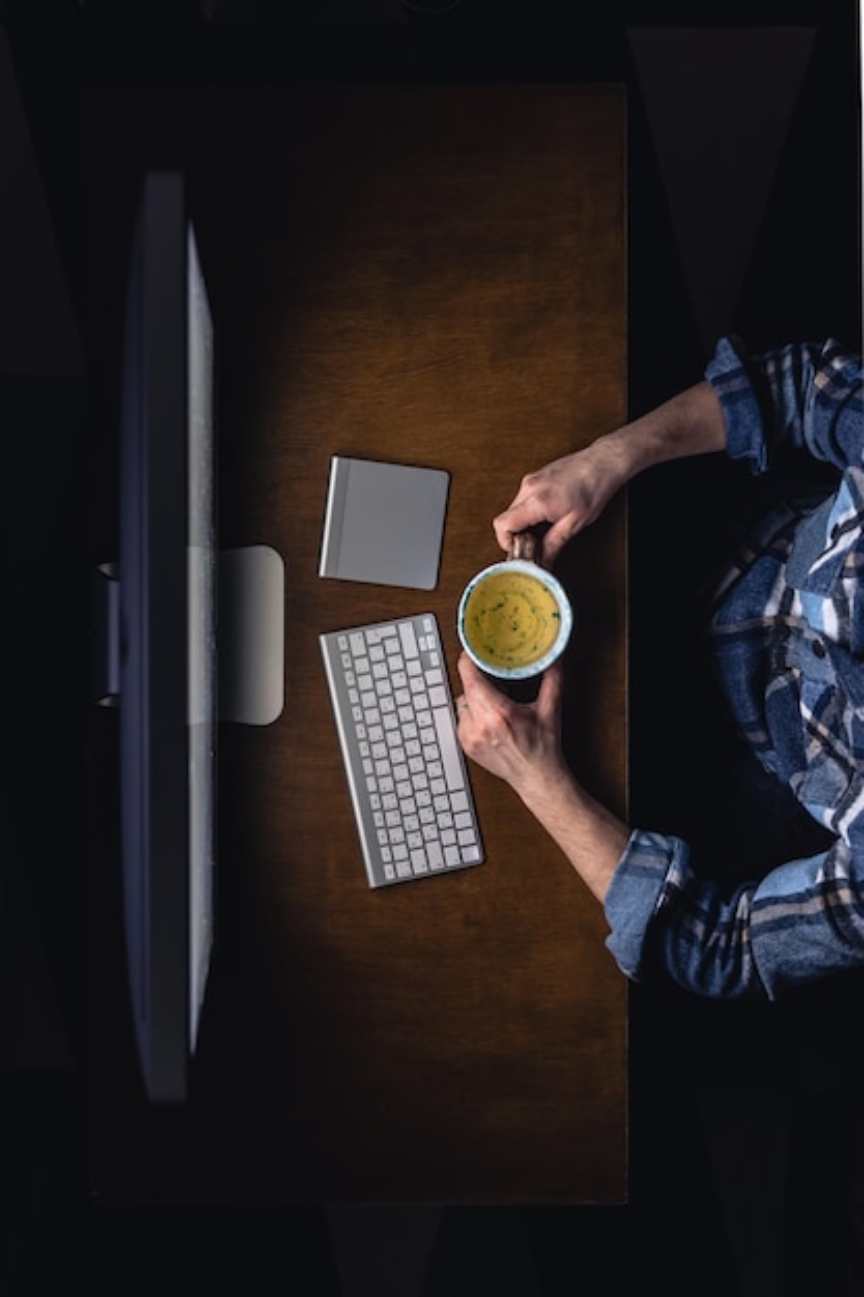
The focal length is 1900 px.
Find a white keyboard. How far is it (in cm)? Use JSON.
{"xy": [400, 748], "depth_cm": 187.7}
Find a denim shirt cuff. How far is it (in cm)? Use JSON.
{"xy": [639, 894], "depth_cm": 183.6}
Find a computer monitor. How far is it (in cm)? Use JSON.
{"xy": [177, 632], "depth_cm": 145.0}
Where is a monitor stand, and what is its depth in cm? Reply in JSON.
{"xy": [235, 632], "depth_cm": 187.5}
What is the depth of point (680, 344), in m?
2.472
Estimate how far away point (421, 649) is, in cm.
187.7
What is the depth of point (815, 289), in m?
2.472
